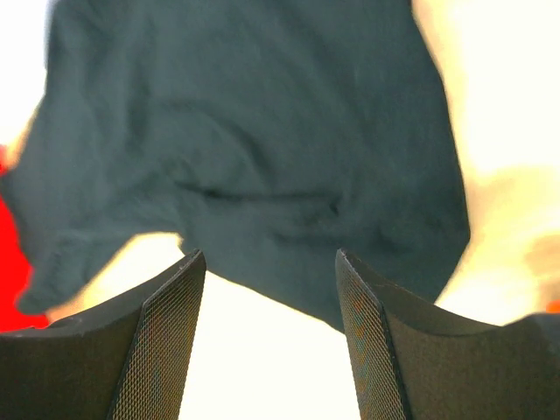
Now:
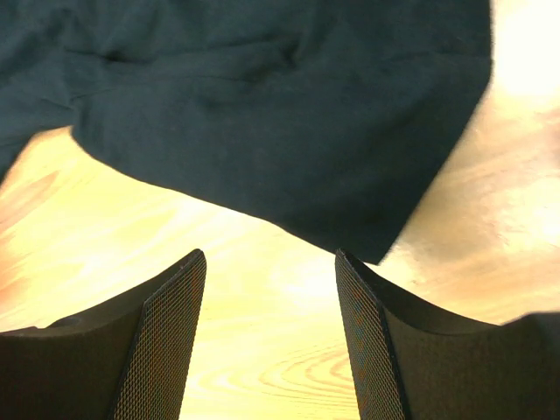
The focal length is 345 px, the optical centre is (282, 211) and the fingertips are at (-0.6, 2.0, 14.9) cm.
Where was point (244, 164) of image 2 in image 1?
[301, 279]
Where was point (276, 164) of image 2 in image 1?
[323, 281]
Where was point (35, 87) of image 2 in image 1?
[152, 207]
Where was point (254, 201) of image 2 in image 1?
[307, 304]
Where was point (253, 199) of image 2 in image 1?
[307, 302]
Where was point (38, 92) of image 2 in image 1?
[154, 210]
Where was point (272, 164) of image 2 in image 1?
[321, 281]
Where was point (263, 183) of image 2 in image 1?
[315, 293]
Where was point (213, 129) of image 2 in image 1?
[280, 252]
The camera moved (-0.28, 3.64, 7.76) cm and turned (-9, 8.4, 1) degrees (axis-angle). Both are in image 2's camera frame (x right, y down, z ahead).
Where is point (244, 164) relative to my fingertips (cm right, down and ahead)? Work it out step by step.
Same point in image 1: (301, 279)
Lens distortion: small
Without the rotation = (301, 279) rotated by (9, -8.4, -1) degrees = (251, 224)
Disparity in y = 224 - 164 = 60 px
Pixels from centre = 224 - 211 = 13 px
Depth = (focal length × move down - pixels from centre × move ahead) / disparity = (345 × 3.64 - 13 × 7.76) / 60 = (1255.8 - 100.88) / 60 = 1154.92 / 60 = 19.2 cm
Right of the camera = (x - centre x) × depth / focal length = (244 - 282) × 19.2 / 345 = -2.1 cm
Down from the camera = (y - centre y) × depth / focal length = (164 - 211) × 19.2 / 345 = -2.6 cm
From the fingertips = (right, down, depth) - fingertips = (-2.1, -2.6, 19.2) - (-0.6, 2.0, 14.9) = (-1.5, -4.6, 4.3) cm
If I closed now, would that point be between the fingertips? no
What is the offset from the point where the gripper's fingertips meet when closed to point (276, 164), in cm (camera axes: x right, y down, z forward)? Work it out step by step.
Same point in image 1: (323, 281)
Lens distortion: small
Without the rotation = (323, 281) rotated by (9, -8.4, -1) degrees = (273, 225)
Disparity in y = 225 - 164 = 61 px
Pixels from centre = 225 - 211 = 14 px
Depth = (focal length × move down - pixels from centre × move ahead) / disparity = (345 × 3.64 - 14 × 7.76) / 61 = (1255.8 - 108.64) / 61 = 1147.16 / 61 = 18.8 cm
Right of the camera = (x - centre x) × depth / focal length = (276 - 282) × 18.8 / 345 = -0.3 cm
Down from the camera = (y - centre y) × depth / focal length = (164 - 211) × 18.8 / 345 = -2.6 cm
From the fingertips = (right, down, depth) - fingertips = (-0.3, -2.6, 18.8) - (-0.6, 2.0, 14.9) = (0.3, -4.6, 3.9) cm
If I closed now, would that point be between the fingertips? no
